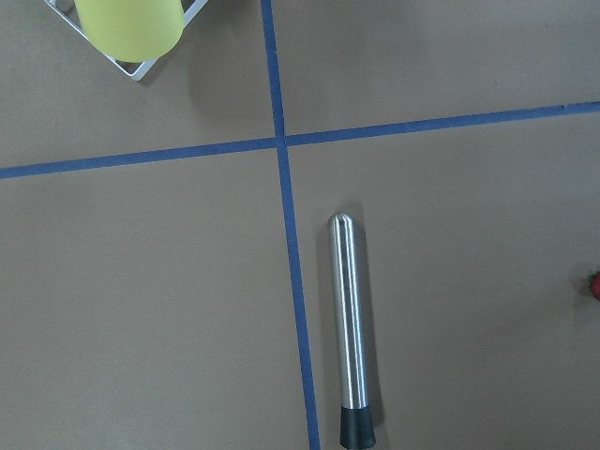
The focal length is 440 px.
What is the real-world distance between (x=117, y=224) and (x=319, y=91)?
0.228 metres

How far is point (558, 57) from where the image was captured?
405 mm

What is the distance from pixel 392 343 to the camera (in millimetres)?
408

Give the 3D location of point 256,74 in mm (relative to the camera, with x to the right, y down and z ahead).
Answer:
(-41, -144, 410)

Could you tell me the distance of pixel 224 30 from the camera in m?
0.410

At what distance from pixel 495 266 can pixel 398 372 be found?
13.4 centimetres

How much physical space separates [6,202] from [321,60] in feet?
1.075

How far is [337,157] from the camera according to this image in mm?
409

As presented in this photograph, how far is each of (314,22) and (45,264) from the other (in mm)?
342

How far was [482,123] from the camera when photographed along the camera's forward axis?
407 mm

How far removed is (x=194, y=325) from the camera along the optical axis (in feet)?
1.348

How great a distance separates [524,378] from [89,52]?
511 millimetres

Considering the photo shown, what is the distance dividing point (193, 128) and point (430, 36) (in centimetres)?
23.8

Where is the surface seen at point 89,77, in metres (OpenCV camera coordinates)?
(-0.200, -0.142, 0.412)

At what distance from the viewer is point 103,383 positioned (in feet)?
1.352

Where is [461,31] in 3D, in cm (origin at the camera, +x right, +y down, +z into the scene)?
(15.1, -18.3, 40.7)

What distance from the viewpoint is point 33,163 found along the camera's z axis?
41.3cm

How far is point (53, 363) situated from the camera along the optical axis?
1.355ft
